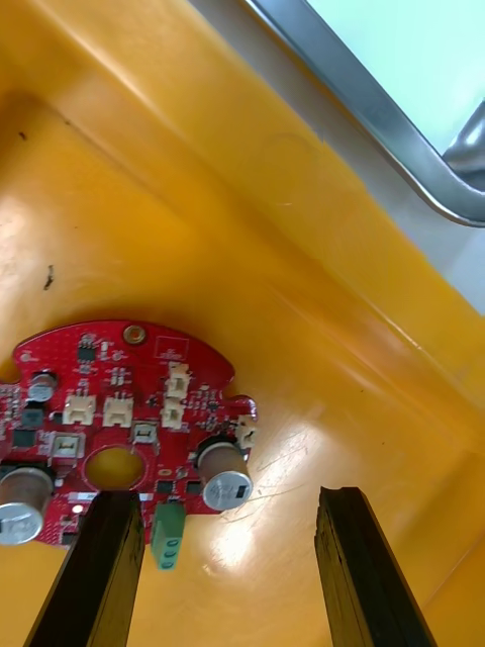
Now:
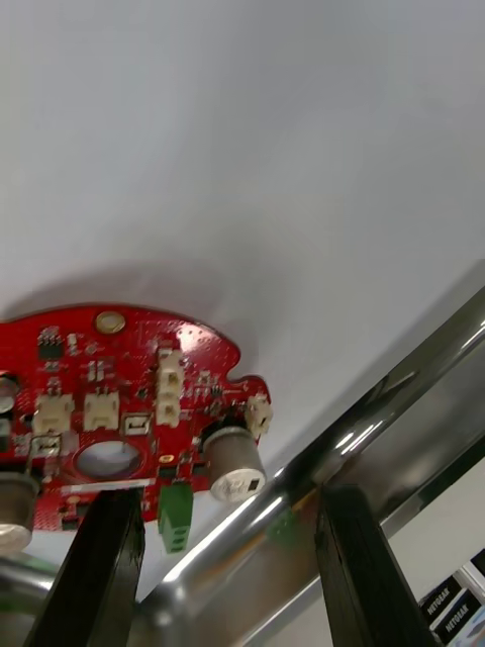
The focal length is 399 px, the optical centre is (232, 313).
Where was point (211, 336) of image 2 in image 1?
moved
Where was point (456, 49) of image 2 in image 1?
out of view
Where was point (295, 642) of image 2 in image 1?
out of view
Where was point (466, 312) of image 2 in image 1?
out of view
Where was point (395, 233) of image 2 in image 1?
out of view
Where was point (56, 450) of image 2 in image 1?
moved
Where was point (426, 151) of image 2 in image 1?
out of view
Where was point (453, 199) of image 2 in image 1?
out of view
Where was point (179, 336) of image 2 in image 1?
moved
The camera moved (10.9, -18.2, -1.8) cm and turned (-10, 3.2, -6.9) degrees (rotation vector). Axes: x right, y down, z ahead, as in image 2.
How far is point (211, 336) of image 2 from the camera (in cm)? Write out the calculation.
In image 1: it moved, so can't triangulate
Estimated depth ≈ 9.8 cm
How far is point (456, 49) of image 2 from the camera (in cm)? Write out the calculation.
In image 1: out of view, so can't triangulate
Estimated depth ≈ 10.1 cm
